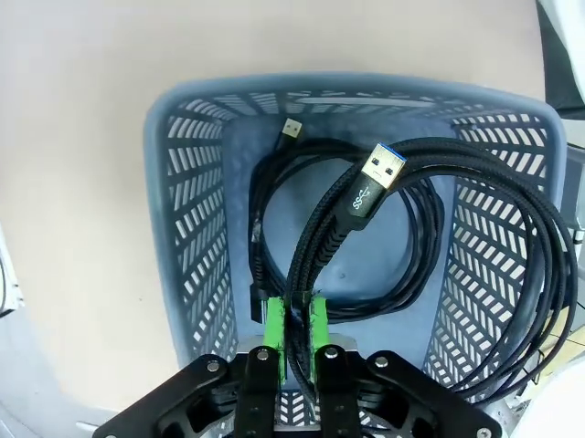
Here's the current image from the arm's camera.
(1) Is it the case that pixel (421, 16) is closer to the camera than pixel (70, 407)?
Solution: Yes.
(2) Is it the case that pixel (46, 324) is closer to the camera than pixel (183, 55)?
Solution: No.
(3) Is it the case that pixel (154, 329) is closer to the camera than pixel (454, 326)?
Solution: No.
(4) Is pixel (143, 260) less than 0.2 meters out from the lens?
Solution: No.
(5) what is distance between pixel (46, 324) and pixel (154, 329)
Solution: About 0.159 meters.
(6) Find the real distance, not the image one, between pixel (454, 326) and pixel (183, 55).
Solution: approx 0.331 meters
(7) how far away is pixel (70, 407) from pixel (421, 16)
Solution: 0.641 meters or so.
